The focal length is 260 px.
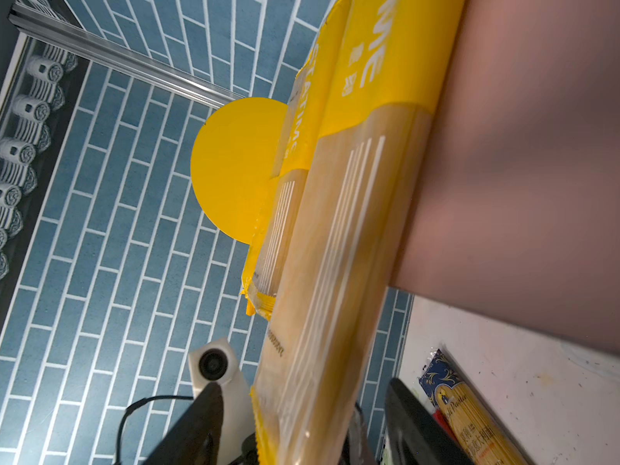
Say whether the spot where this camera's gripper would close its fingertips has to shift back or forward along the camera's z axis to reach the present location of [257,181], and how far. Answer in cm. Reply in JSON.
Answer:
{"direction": "forward", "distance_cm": 28.6}

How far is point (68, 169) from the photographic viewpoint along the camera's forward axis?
49.8 cm

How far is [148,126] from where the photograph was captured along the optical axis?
0.550 m

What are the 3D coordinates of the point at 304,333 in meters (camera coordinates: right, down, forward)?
(-0.002, 0.040, 0.108)

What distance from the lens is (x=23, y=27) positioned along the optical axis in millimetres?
477

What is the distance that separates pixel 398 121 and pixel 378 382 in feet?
2.432

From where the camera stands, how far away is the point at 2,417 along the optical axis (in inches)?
17.51

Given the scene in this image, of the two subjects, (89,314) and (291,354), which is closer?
(291,354)

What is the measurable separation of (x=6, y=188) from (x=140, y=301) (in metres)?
0.305

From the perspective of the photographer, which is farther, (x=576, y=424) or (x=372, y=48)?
(x=576, y=424)

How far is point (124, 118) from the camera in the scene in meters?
0.536

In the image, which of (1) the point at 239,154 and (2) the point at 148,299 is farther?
(2) the point at 148,299

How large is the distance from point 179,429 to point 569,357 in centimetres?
49.9

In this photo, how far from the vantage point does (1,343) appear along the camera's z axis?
1.474ft

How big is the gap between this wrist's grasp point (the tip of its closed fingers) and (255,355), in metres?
0.560

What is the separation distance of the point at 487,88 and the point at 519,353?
489 millimetres

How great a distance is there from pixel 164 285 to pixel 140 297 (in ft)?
0.163

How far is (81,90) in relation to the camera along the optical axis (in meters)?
0.514

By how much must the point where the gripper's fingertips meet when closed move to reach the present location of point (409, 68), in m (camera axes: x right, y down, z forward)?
(0.039, -0.106, 0.001)

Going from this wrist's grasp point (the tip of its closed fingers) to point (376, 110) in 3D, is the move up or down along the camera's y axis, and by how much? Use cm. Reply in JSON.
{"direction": "up", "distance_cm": 9.6}

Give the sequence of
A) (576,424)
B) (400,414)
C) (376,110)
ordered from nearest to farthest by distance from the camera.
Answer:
1. (400,414)
2. (376,110)
3. (576,424)

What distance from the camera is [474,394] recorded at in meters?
0.457

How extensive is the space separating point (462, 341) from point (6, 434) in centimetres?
87.2

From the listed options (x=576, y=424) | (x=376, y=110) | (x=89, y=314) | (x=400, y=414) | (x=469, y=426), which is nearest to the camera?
(x=400, y=414)

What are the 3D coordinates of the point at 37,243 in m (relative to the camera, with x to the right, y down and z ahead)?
(-0.519, 0.019, 0.475)

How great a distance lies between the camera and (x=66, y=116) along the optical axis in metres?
0.503

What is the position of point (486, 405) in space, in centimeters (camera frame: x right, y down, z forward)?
(29.5, 27.2, 44.5)
